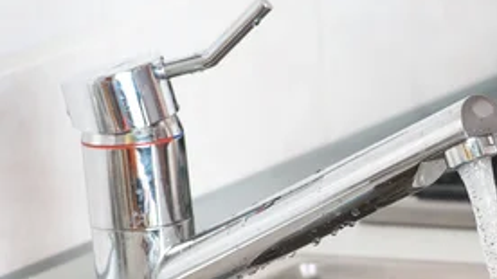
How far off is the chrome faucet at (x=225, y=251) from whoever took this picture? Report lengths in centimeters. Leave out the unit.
138.2

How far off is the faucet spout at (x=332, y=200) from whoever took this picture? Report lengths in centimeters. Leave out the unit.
137.2

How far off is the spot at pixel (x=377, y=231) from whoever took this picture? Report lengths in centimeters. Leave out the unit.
166.5

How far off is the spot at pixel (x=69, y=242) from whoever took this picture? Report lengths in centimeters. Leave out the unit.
153.3

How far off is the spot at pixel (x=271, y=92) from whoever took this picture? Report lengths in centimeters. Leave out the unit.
166.5

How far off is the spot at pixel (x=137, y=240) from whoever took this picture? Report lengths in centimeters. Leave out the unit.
139.0

